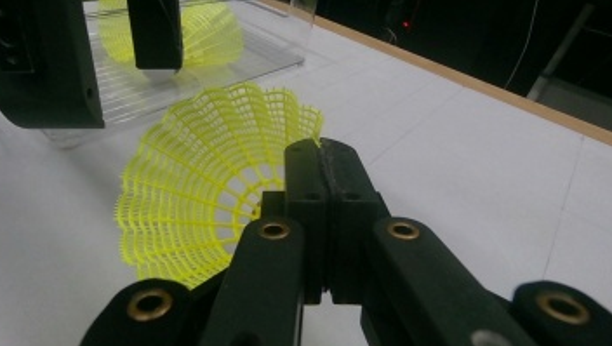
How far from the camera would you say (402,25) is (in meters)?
1.824

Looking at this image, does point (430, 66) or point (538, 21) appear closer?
point (430, 66)

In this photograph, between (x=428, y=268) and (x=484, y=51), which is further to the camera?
(x=484, y=51)

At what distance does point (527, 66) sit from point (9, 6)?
1675 mm

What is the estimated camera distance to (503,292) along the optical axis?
0.201 m

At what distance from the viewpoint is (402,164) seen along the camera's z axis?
10.85 inches

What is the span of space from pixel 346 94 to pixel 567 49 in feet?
4.553

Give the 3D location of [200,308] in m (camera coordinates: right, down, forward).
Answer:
(-0.017, 0.022, 0.060)

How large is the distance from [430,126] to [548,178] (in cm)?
9.6

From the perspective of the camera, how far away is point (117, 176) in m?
0.210

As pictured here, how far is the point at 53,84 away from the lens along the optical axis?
8.6 cm

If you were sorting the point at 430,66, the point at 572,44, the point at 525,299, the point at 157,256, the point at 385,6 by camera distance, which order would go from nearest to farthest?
the point at 525,299 → the point at 157,256 → the point at 430,66 → the point at 572,44 → the point at 385,6

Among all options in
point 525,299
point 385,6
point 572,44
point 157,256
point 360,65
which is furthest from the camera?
point 385,6

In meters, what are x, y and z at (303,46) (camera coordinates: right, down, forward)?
(-0.003, -0.125, 0.367)

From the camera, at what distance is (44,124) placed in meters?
0.091

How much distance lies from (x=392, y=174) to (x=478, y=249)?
0.071 meters

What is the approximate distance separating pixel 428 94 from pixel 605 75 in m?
1.327

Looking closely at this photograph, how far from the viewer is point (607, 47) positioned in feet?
4.247

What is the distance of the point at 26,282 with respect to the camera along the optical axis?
152mm

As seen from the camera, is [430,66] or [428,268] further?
[430,66]

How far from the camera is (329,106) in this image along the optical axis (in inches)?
12.76

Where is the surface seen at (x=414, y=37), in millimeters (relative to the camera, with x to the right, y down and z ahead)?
(508, -637, 1779)

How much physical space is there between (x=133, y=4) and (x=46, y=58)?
0.099 m
